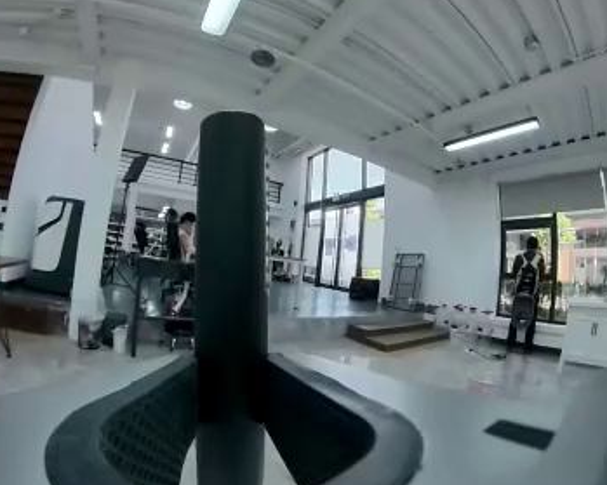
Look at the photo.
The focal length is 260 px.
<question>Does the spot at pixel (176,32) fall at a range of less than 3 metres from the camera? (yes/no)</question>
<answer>Yes</answer>
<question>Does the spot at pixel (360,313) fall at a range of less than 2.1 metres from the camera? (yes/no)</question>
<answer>No</answer>
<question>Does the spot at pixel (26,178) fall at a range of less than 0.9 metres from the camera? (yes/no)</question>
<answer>No</answer>
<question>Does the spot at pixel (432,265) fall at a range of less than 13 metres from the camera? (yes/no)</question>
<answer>Yes</answer>
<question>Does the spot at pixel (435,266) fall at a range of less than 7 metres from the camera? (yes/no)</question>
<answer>Yes</answer>
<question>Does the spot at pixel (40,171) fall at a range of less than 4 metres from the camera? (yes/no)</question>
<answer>Yes</answer>
